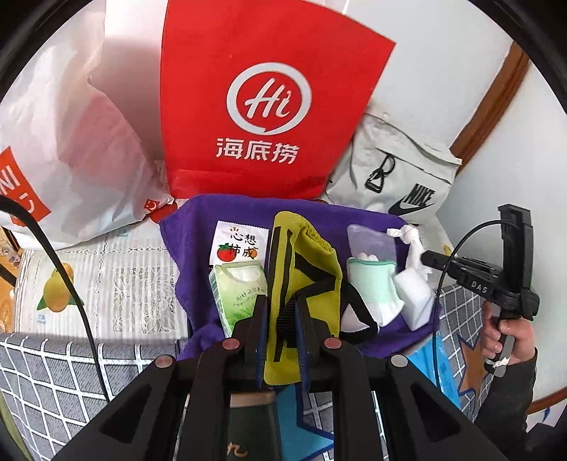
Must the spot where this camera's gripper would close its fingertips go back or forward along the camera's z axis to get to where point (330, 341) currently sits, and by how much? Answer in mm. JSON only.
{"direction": "back", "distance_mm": 53}

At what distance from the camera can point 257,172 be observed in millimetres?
261

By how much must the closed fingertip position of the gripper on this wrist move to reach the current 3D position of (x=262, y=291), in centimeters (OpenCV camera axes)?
(-1.6, 0.8, 7.2)

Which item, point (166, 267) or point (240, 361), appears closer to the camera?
point (240, 361)

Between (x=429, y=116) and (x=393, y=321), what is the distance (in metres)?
0.490

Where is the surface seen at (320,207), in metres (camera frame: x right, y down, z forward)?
(0.057, -0.054, 0.297)

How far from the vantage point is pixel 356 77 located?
0.166 m

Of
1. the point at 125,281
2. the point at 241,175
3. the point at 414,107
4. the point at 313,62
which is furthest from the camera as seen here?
the point at 414,107

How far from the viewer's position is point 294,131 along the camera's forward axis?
0.218 m

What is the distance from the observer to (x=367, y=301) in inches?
9.44

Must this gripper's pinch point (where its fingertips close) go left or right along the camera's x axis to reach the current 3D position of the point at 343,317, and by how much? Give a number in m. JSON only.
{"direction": "right", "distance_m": 0.051}

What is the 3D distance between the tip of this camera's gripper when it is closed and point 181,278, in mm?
111

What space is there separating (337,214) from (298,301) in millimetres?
223

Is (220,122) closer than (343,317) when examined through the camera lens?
No

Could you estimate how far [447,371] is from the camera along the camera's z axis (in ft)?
0.592

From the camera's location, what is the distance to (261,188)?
0.932 ft

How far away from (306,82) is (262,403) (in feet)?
0.926

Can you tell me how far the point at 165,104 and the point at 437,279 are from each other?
1.674 ft

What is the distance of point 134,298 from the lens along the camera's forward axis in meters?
0.196

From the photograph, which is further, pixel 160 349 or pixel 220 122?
pixel 220 122

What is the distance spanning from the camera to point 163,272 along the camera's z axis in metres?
0.222

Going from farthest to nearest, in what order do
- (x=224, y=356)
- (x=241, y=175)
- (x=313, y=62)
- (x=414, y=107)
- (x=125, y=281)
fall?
1. (x=414, y=107)
2. (x=241, y=175)
3. (x=125, y=281)
4. (x=313, y=62)
5. (x=224, y=356)

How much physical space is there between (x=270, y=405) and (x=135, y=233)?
24.4 centimetres

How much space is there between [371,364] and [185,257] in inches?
7.42

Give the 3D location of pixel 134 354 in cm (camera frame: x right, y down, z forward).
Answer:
(-13.6, 10.1, 15.2)

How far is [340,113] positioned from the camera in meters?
0.204

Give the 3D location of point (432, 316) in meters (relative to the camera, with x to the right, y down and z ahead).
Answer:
(0.224, 0.103, 0.251)
